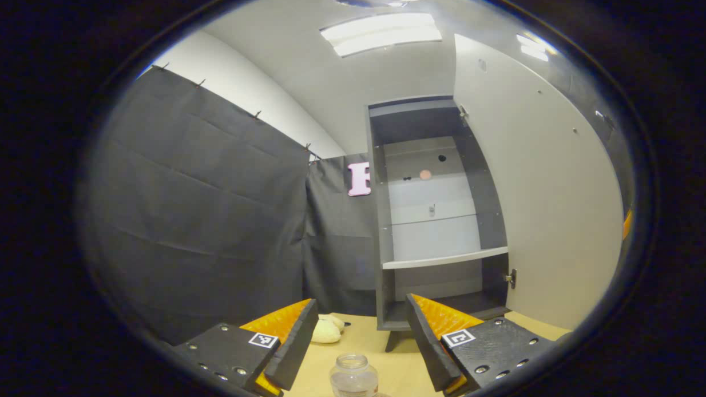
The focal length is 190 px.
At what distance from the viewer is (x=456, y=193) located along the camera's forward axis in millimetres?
714

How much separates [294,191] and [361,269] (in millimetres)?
822

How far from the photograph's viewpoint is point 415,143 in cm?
88.0

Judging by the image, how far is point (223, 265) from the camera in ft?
2.306

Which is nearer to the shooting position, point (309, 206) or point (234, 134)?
point (234, 134)

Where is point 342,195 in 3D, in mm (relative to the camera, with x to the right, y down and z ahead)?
(-78, -22, 1346)

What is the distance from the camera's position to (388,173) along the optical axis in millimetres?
865

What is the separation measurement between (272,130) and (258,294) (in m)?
1.379

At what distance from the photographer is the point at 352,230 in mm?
1195

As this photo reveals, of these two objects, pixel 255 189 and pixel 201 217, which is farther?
pixel 255 189

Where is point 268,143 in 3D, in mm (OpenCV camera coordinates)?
(-657, -483, 1252)

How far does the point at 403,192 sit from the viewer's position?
80.3 centimetres

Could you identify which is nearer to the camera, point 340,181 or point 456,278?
point 456,278

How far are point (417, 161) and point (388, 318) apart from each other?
0.769 metres

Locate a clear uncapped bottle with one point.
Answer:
[353, 384]

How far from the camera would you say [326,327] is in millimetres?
475

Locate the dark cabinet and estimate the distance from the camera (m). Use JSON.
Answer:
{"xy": [433, 222], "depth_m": 0.707}

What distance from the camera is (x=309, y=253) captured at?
119.5 centimetres

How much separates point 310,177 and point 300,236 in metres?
0.577
